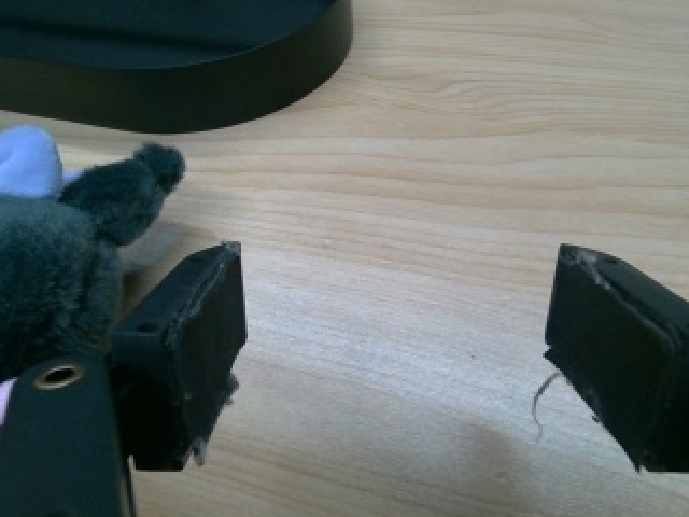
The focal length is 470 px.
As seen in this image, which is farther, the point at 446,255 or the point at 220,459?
the point at 446,255

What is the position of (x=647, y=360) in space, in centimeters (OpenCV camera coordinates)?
(4.5, 1.5, 6.8)

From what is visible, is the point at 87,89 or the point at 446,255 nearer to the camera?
the point at 446,255

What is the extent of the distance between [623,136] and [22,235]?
202mm

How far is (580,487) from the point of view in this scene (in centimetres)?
10.9

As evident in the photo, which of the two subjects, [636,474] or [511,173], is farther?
[511,173]

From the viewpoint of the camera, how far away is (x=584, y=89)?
20.1 cm

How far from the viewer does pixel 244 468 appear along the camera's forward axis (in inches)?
4.59

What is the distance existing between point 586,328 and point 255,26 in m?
0.228

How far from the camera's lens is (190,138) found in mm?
195

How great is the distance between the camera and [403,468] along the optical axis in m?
0.114

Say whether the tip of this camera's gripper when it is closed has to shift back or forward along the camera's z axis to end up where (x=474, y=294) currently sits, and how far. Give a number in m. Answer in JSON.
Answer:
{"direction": "forward", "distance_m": 0.031}

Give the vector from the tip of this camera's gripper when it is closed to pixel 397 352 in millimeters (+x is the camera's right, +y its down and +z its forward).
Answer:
(3, 20, 21)

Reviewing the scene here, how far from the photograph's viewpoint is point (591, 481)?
110 mm

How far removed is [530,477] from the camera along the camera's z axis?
0.365 ft

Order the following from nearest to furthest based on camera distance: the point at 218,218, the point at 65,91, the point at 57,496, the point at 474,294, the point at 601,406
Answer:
the point at 57,496 → the point at 601,406 → the point at 474,294 → the point at 218,218 → the point at 65,91

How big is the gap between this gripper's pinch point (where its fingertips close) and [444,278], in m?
0.040

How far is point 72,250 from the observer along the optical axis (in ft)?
0.363

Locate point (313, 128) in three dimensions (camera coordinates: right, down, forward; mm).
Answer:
(-13, -54, 195)

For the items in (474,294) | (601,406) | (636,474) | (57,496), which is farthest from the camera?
(474,294)

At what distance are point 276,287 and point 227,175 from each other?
5.7 centimetres

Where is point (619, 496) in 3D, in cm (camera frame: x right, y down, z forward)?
(6.5, 5.6, 10.7)

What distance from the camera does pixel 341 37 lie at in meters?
0.212

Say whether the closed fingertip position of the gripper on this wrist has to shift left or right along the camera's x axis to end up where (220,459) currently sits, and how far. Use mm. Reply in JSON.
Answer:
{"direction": "left", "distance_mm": 43}

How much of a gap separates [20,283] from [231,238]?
0.069m

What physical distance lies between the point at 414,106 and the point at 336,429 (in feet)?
0.456
